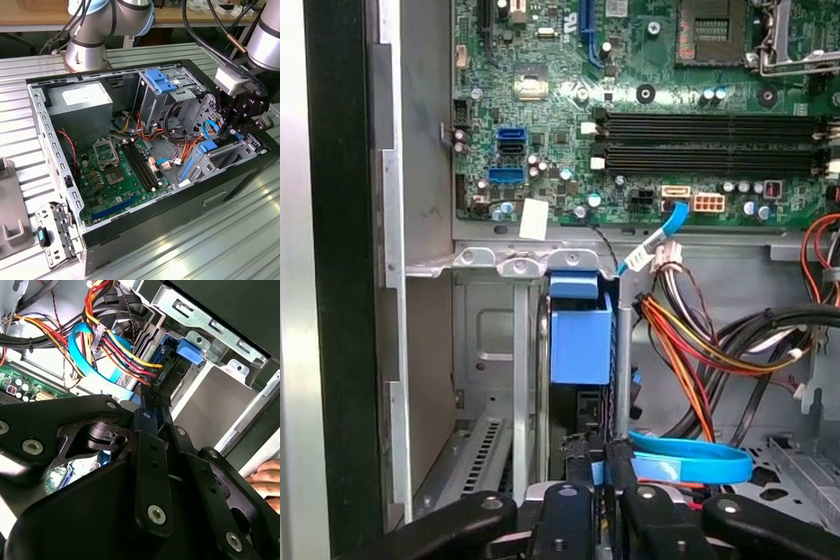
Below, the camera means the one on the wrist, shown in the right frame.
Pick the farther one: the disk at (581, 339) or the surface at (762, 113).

the surface at (762, 113)

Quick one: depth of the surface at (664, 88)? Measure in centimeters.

roughly 28.6 cm

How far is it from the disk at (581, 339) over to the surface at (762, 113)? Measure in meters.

roughly 0.210 m

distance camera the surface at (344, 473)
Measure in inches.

roughly 6.0 in

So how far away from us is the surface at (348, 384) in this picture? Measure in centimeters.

roughly 14.9 cm

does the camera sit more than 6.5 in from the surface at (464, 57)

yep

